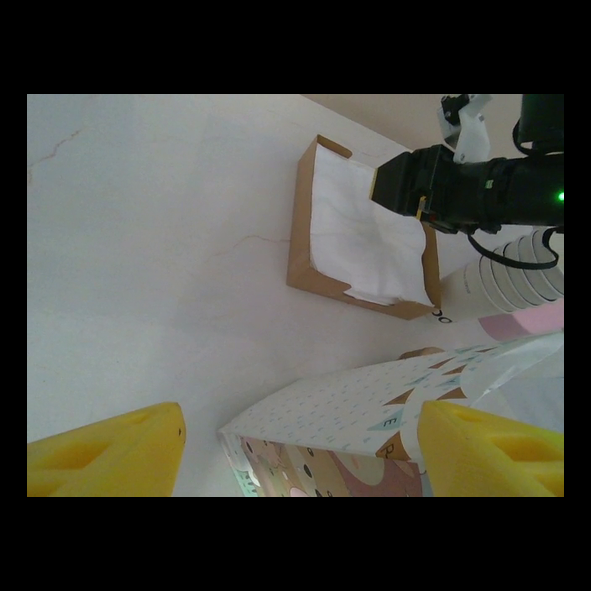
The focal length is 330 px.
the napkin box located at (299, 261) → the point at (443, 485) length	12.7 inches
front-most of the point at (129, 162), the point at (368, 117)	the point at (129, 162)
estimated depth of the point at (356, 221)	17.4 inches
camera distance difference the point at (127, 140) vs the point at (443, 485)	11.5 inches
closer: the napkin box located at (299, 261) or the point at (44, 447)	the point at (44, 447)
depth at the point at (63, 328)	11.3 inches
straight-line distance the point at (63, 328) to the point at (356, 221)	13.7 inches
